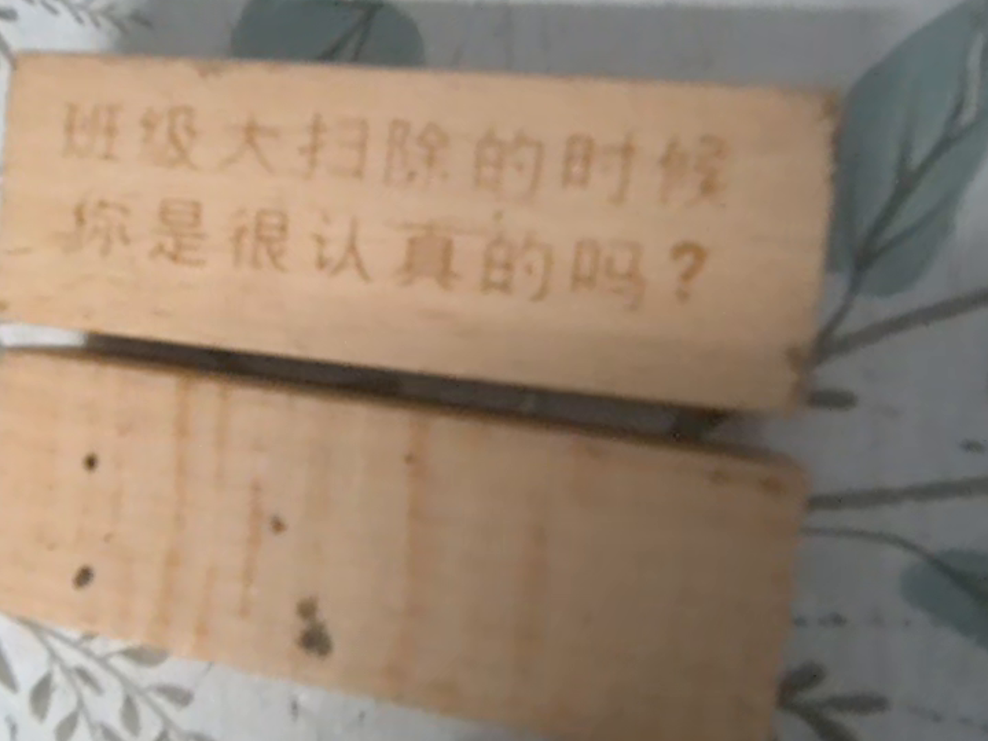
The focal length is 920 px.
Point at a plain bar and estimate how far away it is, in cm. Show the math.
Position in the image: (384, 554)
Endpoints: (363, 696), (407, 403)
Span in the image = √((407 − 363)² + (696 − 403)²) = 296 px
True span ≈ 2.5 cm
Distance = focal length × true span / span in the image = 920 × 2.5 / 296 = 7.8 cm
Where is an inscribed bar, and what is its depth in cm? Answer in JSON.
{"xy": [397, 227], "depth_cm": 8.0}
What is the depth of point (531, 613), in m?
0.079
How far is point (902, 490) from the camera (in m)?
0.085
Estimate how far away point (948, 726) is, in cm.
8.5
